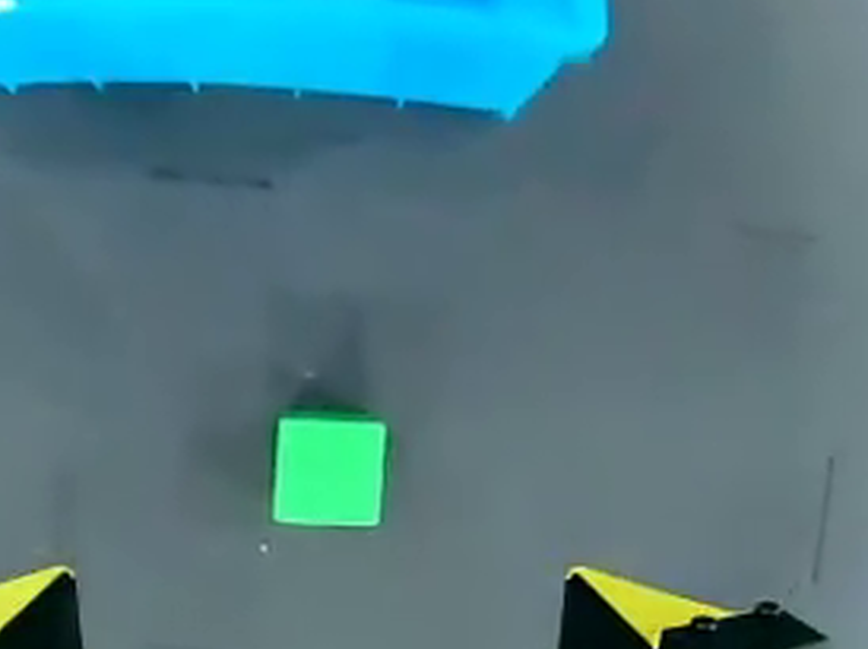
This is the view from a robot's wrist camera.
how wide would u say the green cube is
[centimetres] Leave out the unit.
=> 3.0
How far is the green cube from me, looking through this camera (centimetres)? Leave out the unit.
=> 17.9
